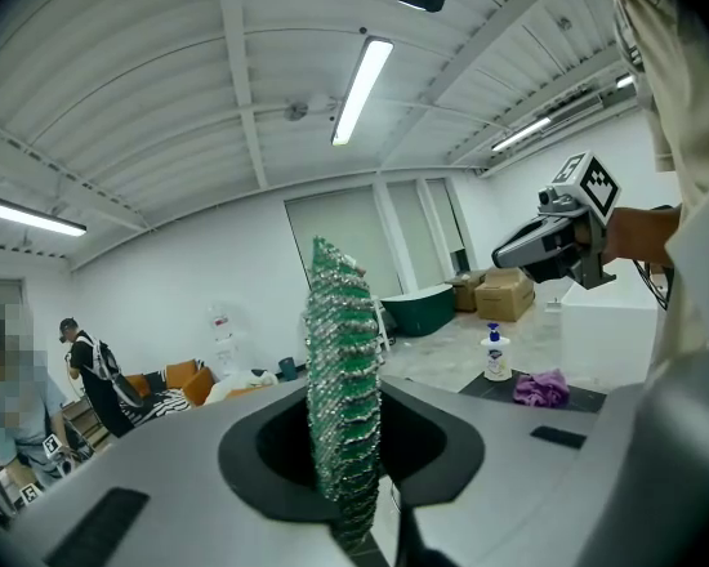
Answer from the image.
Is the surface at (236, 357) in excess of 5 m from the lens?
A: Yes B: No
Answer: B
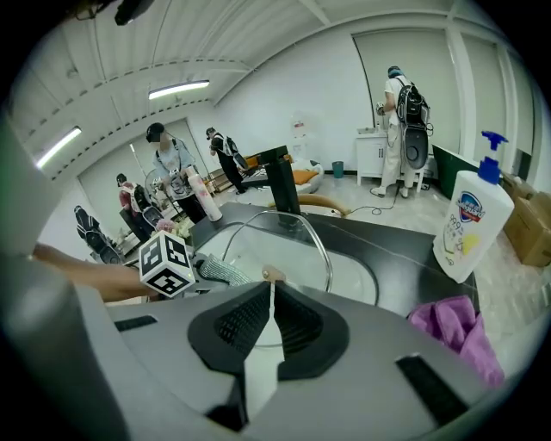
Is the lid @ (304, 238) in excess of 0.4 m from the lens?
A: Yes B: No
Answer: B
